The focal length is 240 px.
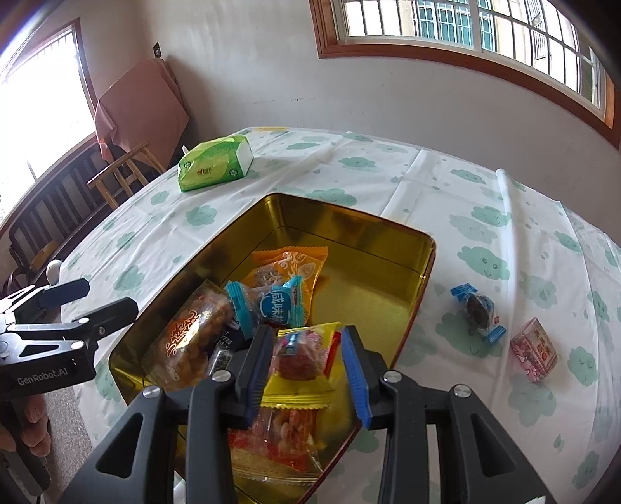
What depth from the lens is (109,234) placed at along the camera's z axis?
1.234ft

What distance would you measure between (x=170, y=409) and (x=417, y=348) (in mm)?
171

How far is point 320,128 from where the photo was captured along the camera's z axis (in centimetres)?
120.0

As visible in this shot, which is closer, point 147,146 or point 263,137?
point 263,137

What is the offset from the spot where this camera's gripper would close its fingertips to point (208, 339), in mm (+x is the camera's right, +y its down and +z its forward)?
(-75, 18, 35)

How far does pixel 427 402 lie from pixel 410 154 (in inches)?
17.77

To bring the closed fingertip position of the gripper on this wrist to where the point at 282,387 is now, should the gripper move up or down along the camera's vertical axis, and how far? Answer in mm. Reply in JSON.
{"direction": "down", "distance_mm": 27}

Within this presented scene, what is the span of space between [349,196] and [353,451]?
288 millimetres

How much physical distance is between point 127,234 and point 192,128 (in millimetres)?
2172

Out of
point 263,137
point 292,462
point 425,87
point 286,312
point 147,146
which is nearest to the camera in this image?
point 292,462

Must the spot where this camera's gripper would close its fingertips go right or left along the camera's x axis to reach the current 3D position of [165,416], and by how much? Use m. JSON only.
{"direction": "left", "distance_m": 0.048}

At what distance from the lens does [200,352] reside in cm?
16.0

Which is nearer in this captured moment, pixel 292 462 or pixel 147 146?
pixel 292 462

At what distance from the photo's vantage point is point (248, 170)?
0.417 metres

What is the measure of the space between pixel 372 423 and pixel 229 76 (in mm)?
1933

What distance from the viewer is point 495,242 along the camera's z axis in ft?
0.732

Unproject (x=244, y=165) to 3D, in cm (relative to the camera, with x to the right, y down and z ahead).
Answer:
(-11.1, -18.8, 39.8)

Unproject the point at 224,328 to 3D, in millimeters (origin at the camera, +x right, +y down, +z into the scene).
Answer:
(-64, 48, 177)

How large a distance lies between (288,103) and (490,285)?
1.455 m

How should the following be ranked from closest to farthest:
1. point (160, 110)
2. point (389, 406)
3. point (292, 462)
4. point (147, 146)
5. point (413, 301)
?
point (389, 406) < point (292, 462) < point (413, 301) < point (147, 146) < point (160, 110)

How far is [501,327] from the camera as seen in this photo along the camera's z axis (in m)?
0.155

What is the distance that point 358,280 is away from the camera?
0.218m

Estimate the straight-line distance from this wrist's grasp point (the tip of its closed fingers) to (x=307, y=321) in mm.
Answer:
70

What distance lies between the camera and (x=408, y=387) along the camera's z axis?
70 mm

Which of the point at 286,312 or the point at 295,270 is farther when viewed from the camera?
the point at 295,270

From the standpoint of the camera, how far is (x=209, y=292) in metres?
0.185

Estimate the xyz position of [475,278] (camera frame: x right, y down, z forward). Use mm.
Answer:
(172, 11, 197)
